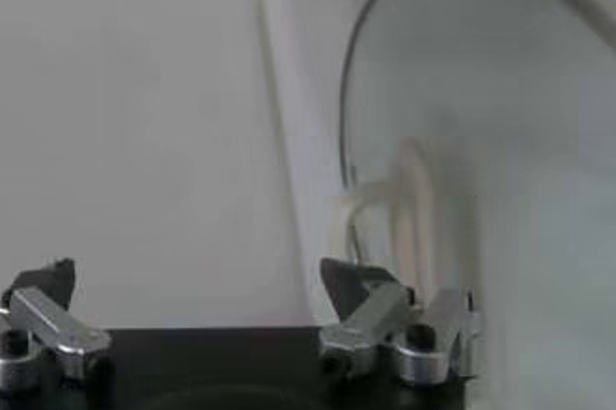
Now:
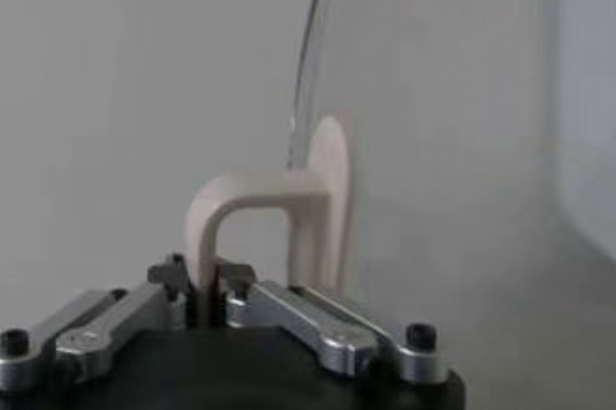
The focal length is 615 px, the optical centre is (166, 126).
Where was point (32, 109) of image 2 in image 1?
out of view
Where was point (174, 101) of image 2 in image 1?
out of view
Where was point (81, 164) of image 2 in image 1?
out of view
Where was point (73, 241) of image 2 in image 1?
out of view
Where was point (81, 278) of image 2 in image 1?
out of view
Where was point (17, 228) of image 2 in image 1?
out of view
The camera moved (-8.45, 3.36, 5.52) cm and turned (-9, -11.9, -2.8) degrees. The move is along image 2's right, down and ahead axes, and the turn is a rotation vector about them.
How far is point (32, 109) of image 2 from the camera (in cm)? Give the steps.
Same point in image 1: out of view, so can't triangulate
Depth by eye ≈ 58.1 cm
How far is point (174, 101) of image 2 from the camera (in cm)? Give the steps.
Same point in image 1: out of view, so can't triangulate
Depth by eye ≈ 56.6 cm
